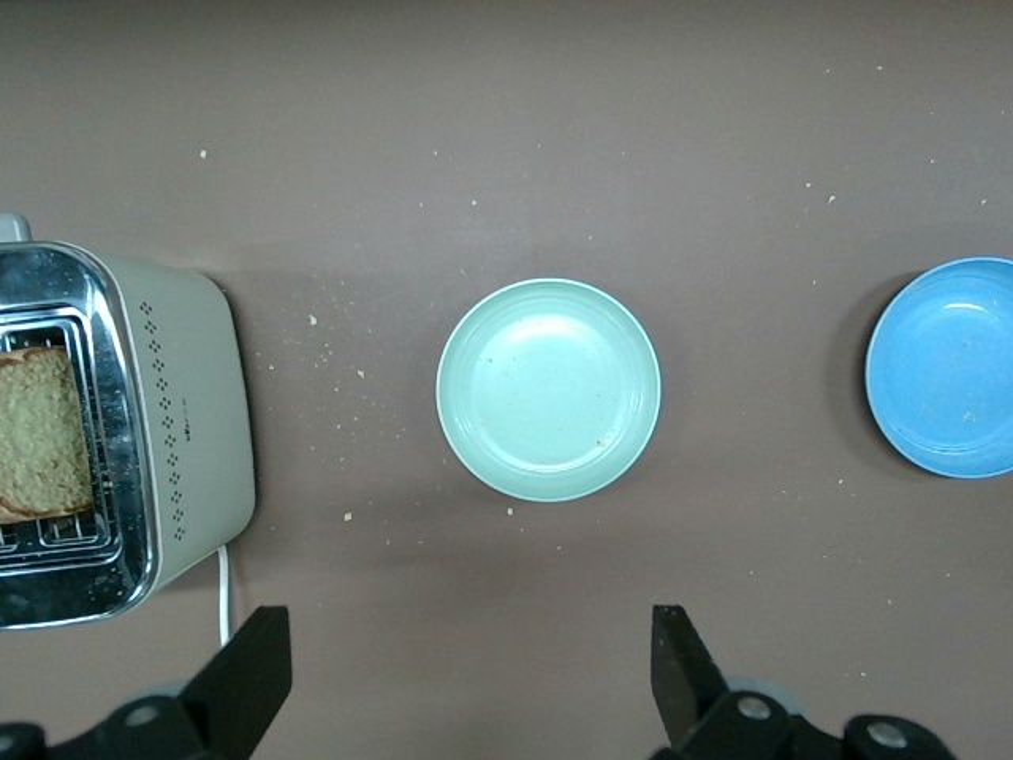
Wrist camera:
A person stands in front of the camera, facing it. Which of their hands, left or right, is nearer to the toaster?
right

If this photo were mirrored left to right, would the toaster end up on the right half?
yes

